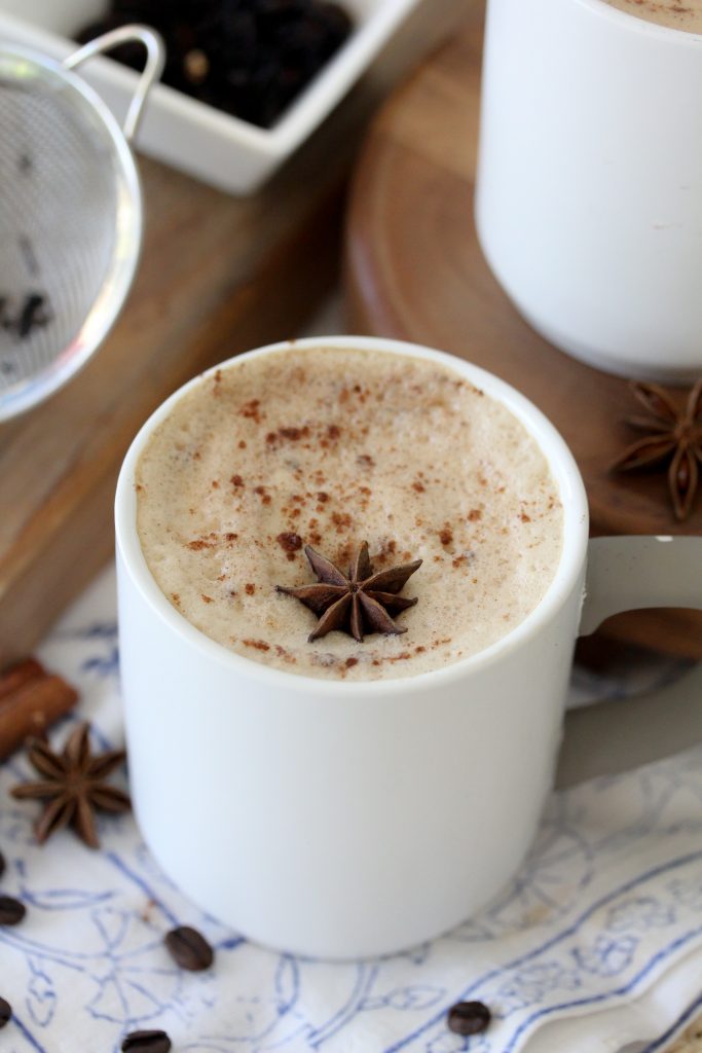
how far away is the star anise on foam at (354, 595) from the camera in this shot
Reply in plain English.
The star anise on foam at (354, 595) sits 36.1 cm from the camera.
What's the camera depth reading for the latte drink at (341, 499)? Reply in plain English.
The z-distance from the camera to the latte drink at (341, 499) is 38.3 cm.
distance camera the white ceramic rim at (384, 686)
Reply in plain English.
The scene depth at the white ceramic rim at (384, 686) is 35.1 cm.
Can you tell how far the spot at (484, 702) is from the camera? Reply in plain English.
In camera coordinates, the spot at (484, 702) has a depth of 36.2 cm.
Of the spot at (443, 868) and the spot at (113, 387), which sits deeper in the scene? Reply in plain English.
Between the spot at (443, 868) and the spot at (113, 387), the one lying at greater depth is the spot at (113, 387).
Please report the distance between the lens and the spot at (254, 673). Reply in plain English.
Seen from the camera, the spot at (254, 673) lies at a depth of 35.1 cm.
how far is it the star anise on foam at (354, 595) to the white ceramic rim at (384, 686)
Reply in plain English.
The star anise on foam at (354, 595) and the white ceramic rim at (384, 686) sit about 1.8 cm from each other.
Please compute the straight-line distance between the latte drink at (341, 499) and the spot at (113, 387). Reply in plain English.
The 3D distance between the latte drink at (341, 499) and the spot at (113, 387) comes to 10.1 cm.
